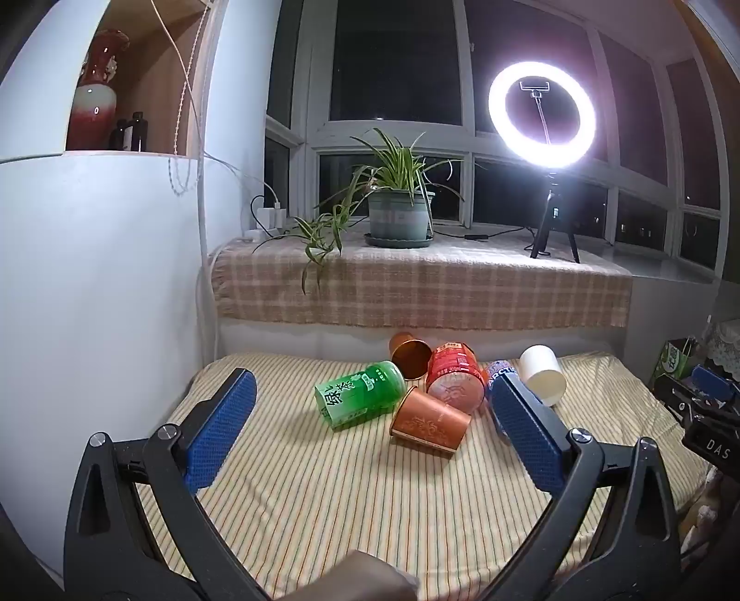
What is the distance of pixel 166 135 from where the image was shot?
38.5cm

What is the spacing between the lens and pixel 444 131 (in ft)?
3.416

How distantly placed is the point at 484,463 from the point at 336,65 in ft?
4.749

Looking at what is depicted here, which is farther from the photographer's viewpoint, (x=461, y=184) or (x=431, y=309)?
(x=461, y=184)

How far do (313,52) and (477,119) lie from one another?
2.626 ft

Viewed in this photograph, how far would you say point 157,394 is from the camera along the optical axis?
1.150 feet

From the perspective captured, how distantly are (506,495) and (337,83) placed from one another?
4.676ft

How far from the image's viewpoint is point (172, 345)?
40.5 cm

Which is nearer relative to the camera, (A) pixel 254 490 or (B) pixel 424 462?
(A) pixel 254 490

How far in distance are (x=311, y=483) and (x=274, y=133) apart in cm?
94.3

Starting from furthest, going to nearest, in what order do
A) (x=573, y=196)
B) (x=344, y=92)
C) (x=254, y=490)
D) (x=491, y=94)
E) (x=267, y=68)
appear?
(x=573, y=196), (x=344, y=92), (x=267, y=68), (x=491, y=94), (x=254, y=490)

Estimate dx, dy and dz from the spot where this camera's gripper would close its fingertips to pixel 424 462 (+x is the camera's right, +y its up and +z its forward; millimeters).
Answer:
(63, -166, 160)

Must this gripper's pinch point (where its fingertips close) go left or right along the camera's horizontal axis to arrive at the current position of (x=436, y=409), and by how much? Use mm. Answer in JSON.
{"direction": "right", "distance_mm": 76}

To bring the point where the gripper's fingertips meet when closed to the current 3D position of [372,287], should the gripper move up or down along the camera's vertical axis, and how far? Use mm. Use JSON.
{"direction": "up", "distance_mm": 43}

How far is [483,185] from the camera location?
1125mm

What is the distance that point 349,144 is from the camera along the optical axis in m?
1.089

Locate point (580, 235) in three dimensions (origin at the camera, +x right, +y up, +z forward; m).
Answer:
(1.091, 0.299, 1.169)

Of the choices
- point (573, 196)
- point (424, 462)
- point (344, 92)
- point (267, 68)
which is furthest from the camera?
point (573, 196)

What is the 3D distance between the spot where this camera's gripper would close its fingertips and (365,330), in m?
0.393

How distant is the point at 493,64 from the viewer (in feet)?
2.991

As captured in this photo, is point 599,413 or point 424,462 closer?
point 424,462

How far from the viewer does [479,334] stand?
20.05 inches

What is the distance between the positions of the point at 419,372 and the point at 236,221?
0.521 meters

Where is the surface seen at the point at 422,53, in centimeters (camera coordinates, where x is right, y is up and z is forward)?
(23.2, 109.0, 94.3)

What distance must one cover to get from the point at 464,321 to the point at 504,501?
330 millimetres

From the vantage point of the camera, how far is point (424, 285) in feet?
1.596

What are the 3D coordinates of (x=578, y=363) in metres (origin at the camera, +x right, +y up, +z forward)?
(0.418, -0.142, 0.449)
